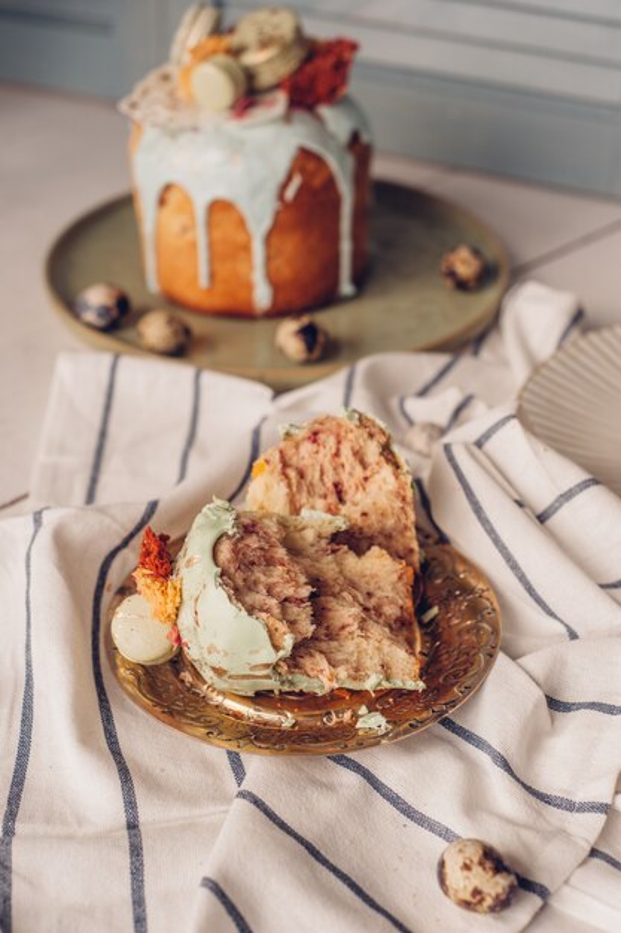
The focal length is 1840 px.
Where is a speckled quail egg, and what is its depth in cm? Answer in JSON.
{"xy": [475, 877], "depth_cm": 69.4}
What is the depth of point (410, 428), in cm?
91.2
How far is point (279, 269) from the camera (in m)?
0.997
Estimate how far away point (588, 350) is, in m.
0.918
